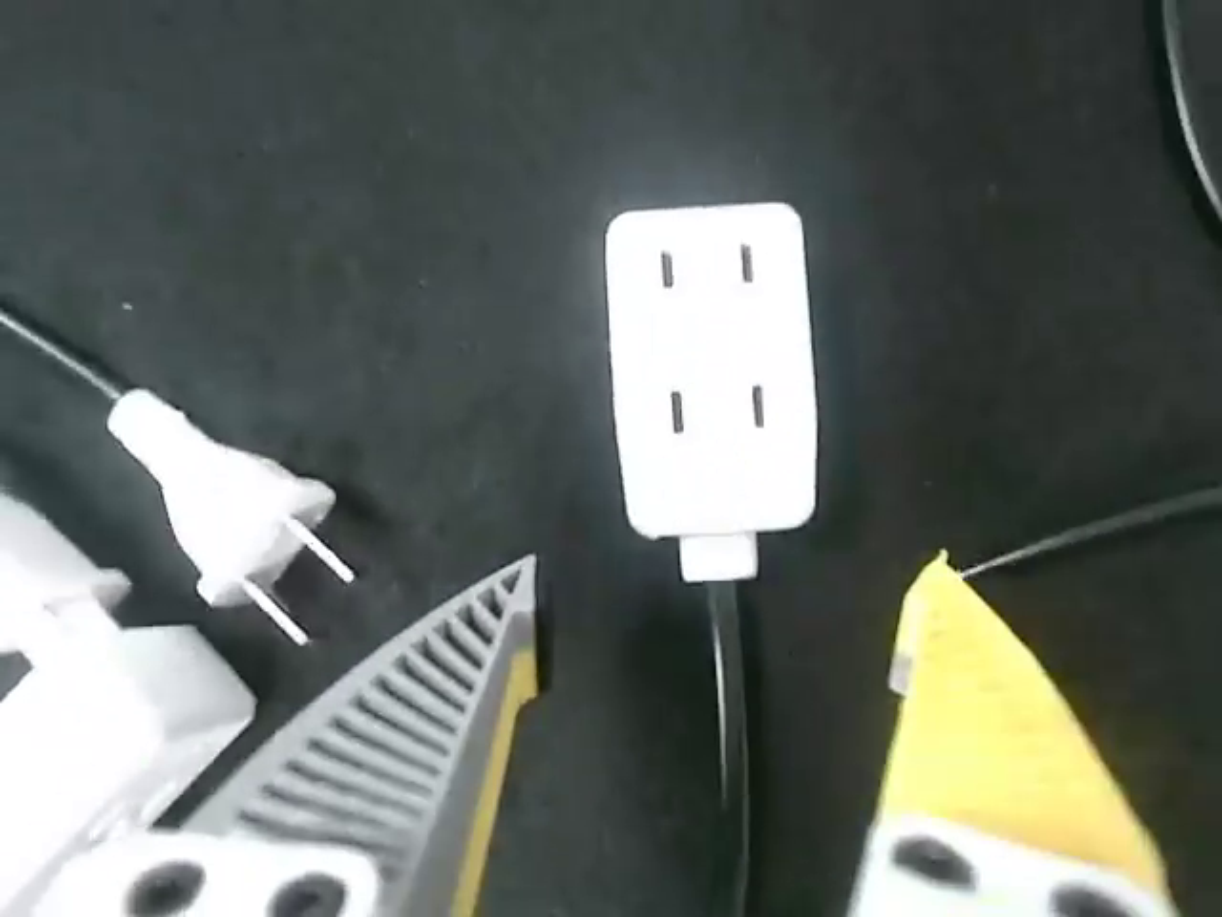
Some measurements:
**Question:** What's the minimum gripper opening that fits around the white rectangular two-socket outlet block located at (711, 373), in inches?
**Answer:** Roughly 1.2 in.

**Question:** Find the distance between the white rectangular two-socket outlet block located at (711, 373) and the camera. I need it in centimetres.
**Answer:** Somewhere near 13.0 cm.

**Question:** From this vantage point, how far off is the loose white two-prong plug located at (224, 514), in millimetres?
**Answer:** I'd say 135 mm.

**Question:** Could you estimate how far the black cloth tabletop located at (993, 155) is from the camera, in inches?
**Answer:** Somewhere near 5.9 in.

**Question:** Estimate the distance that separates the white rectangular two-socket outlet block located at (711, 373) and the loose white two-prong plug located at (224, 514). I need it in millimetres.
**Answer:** Best guess: 78 mm.

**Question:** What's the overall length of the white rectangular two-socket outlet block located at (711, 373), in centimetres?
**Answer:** I make the white rectangular two-socket outlet block located at (711, 373) about 5.8 cm.

